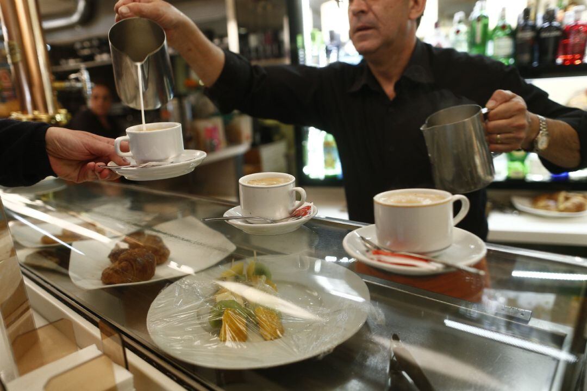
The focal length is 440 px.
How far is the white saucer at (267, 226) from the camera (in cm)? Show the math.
Edges: (223, 216), (317, 211)
Real size: about 15.5 cm
Size in the image = sqrt((317 - 223)^2 + (216 - 211)^2) = 94 px
Depth = focal length * real size / size in the image = 440 * 15.5 / 94 = 72.6 cm
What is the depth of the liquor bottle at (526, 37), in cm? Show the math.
Edges: (527, 7), (523, 67)
Real size: about 31.6 cm
Size in the image = sqrt((527 - 523)^2 + (67 - 7)^2) = 60 px
Depth = focal length * real size / size in the image = 440 * 31.6 / 60 = 231.7 cm
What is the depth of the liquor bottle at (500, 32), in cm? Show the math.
Edges: (503, 7), (501, 62)
Real size: about 29.5 cm
Size in the image = sqrt((503 - 501)^2 + (62 - 7)^2) = 55 px
Depth = focal length * real size / size in the image = 440 * 29.5 / 55 = 236.0 cm
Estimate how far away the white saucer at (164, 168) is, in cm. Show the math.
Edges: (112, 170), (207, 154)
Real size: about 16.8 cm
Size in the image = sqrt((207 - 112)^2 + (170 - 154)^2) = 96 px
Depth = focal length * real size / size in the image = 440 * 16.8 / 96 = 77.0 cm
